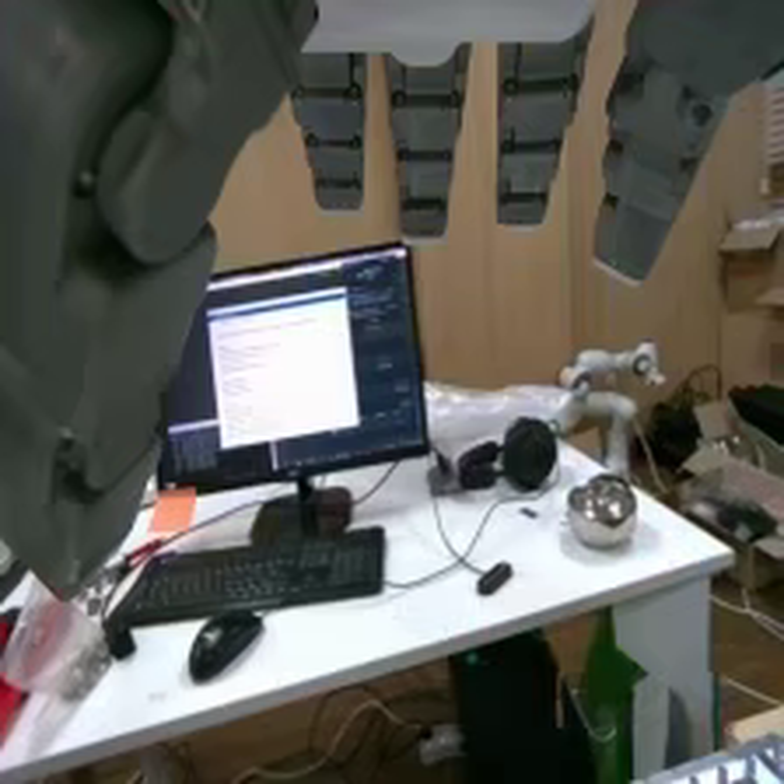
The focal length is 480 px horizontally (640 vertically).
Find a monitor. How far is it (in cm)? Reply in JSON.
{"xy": [295, 365], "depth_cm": 95.6}
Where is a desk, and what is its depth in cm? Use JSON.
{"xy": [411, 631], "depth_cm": 66.6}
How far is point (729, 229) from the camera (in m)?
2.995
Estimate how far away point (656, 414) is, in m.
2.895
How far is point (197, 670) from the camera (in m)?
0.634
